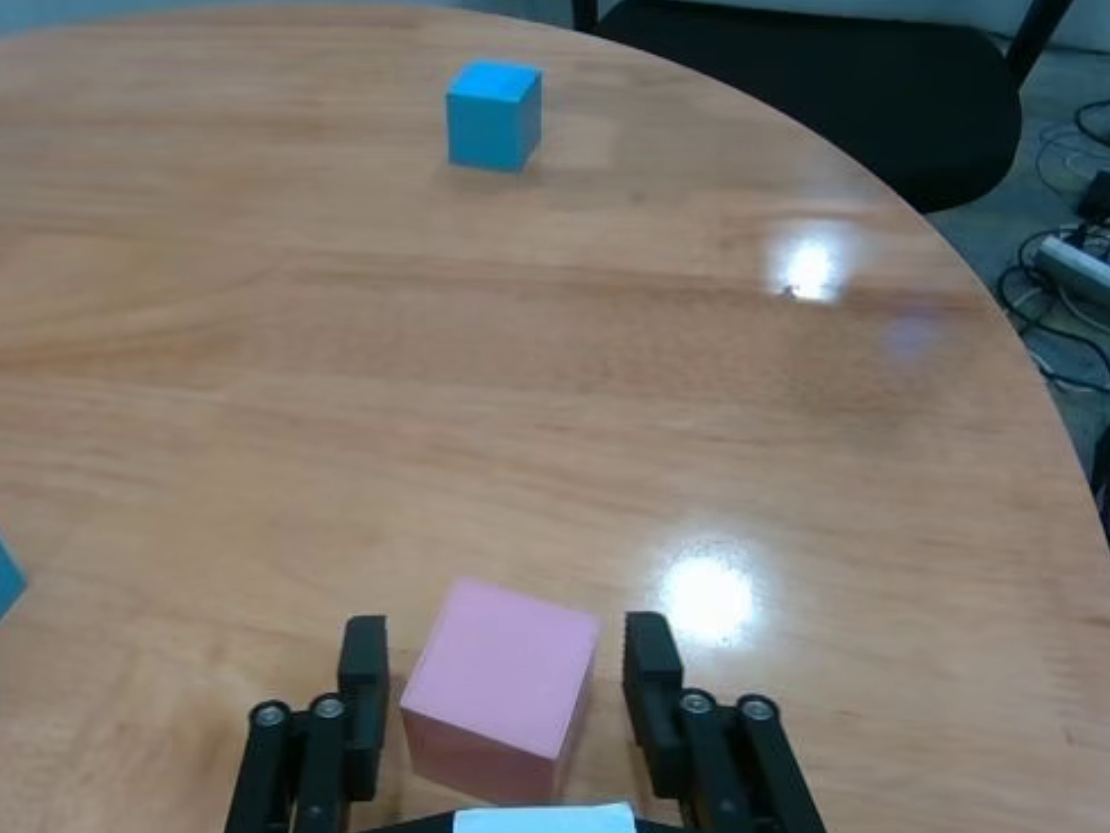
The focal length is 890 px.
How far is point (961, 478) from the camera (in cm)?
23.1
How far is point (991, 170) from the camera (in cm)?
97.5
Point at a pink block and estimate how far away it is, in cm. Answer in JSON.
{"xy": [494, 693], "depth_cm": 15.9}
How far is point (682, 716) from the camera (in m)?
0.147
